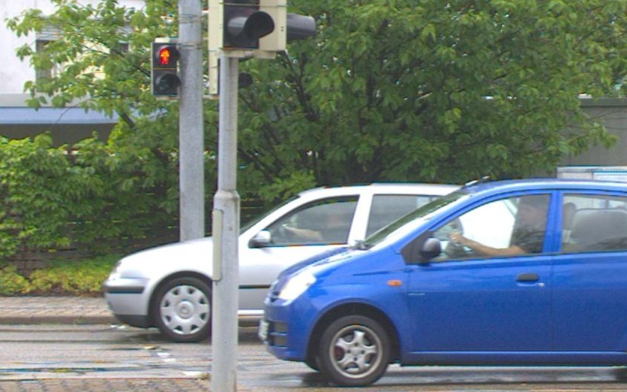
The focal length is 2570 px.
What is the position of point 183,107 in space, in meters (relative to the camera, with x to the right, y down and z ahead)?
(-1.44, -0.97, 28.45)

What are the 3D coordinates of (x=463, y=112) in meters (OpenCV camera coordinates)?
(1.64, -0.91, 27.95)

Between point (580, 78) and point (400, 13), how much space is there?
2.60m

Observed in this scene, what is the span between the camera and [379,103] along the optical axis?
27.8m

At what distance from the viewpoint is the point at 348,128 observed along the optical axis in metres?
29.7

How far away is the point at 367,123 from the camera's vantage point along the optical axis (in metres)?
28.4

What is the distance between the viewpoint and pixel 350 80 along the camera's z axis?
27.2 metres

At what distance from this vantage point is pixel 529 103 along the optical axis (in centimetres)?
2777

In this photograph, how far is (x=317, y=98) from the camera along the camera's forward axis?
29.2 metres

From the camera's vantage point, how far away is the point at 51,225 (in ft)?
94.9

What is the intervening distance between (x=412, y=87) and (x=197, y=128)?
96.6 inches

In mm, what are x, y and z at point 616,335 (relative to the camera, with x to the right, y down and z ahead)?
(2133, 971, 18052)

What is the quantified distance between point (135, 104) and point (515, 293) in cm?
1285

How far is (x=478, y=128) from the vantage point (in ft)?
91.6

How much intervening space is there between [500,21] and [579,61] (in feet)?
5.94

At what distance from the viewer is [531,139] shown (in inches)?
1123

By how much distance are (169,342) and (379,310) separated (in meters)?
5.92

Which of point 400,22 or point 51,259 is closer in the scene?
point 400,22

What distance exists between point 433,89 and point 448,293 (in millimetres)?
10488
